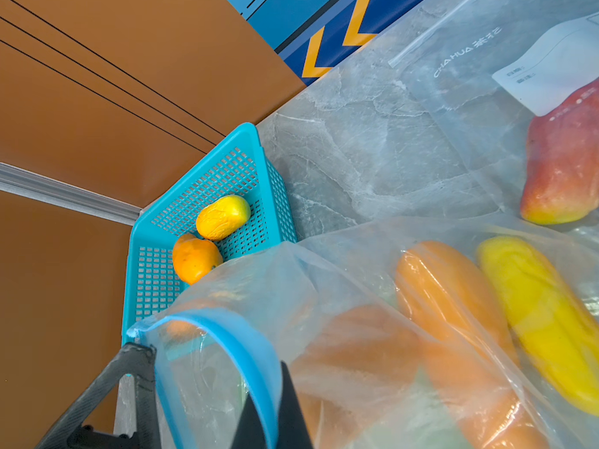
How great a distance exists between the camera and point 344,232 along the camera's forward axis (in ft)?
1.225

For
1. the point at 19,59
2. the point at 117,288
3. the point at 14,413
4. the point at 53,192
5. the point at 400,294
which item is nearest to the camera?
the point at 400,294

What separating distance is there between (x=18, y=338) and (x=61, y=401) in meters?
0.154

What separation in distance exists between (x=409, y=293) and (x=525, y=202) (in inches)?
4.96

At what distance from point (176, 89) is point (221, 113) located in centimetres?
9.5

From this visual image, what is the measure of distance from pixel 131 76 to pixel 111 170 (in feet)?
0.916

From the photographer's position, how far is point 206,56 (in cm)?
45.2

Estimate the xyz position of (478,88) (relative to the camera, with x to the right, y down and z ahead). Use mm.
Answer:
(200, -144, 343)

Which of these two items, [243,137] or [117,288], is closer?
[243,137]

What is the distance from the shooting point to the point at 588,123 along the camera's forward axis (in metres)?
0.245

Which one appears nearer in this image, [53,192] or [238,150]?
[238,150]

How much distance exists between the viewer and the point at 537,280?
23.3 centimetres

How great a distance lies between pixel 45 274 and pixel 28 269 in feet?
0.114

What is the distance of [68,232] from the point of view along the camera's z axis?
0.674 metres

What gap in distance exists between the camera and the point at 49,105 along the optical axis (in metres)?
0.472

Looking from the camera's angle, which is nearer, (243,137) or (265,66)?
(243,137)

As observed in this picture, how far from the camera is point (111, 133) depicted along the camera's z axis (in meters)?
0.552

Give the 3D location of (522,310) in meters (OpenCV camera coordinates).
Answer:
(0.160, 0.057, 0.231)

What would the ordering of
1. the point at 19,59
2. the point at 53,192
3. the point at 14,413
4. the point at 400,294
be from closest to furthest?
the point at 400,294, the point at 19,59, the point at 14,413, the point at 53,192

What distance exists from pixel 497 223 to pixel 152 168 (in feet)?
2.214

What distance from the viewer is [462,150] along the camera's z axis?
33.7 cm

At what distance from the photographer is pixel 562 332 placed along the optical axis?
0.711 feet

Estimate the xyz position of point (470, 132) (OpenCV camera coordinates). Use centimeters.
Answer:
(18.7, -9.6, 33.7)
